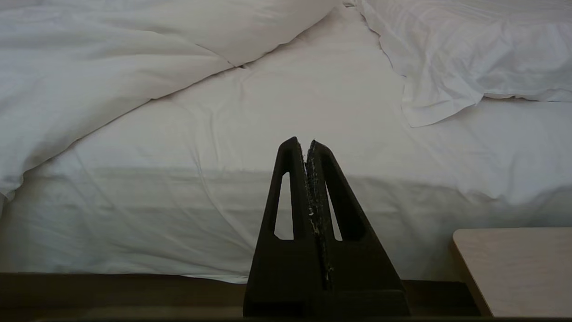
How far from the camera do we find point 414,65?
1.763 feet

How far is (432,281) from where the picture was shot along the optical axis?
495mm

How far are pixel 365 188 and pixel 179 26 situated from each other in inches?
16.58

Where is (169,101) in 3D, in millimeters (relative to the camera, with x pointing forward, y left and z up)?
(511, 199, 101)

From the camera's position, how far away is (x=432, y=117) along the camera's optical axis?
44.5cm

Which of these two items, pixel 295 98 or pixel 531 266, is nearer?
pixel 531 266

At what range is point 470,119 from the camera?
0.454 meters

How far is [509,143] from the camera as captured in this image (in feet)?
1.405

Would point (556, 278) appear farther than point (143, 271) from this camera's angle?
No

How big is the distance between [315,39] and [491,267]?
2.059ft

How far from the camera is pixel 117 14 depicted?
500mm

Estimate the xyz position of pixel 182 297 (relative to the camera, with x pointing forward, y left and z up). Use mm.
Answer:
(536, 188, -246)

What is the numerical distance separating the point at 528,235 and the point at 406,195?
158mm

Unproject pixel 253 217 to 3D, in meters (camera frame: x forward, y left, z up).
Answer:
(0.434, 0.047, -0.081)

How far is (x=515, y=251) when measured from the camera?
367mm

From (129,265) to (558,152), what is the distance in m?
0.682

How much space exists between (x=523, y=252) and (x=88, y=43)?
27.10 inches

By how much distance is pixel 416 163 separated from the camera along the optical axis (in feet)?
1.348

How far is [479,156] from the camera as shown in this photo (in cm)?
41.9

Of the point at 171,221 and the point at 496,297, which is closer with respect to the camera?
the point at 496,297

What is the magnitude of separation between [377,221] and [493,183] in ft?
0.535
